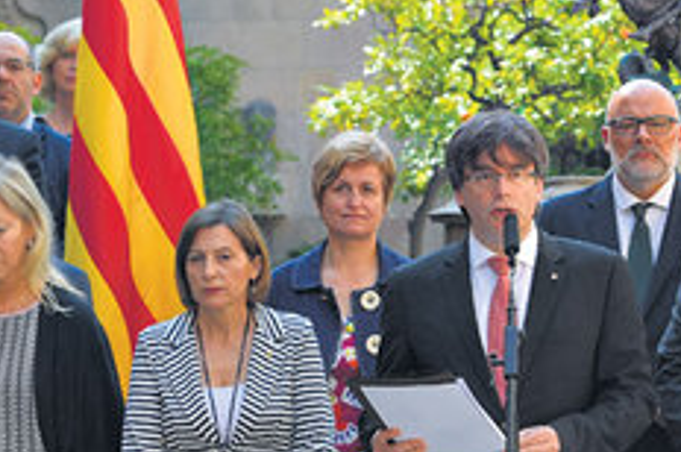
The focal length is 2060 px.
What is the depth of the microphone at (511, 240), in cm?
544.1
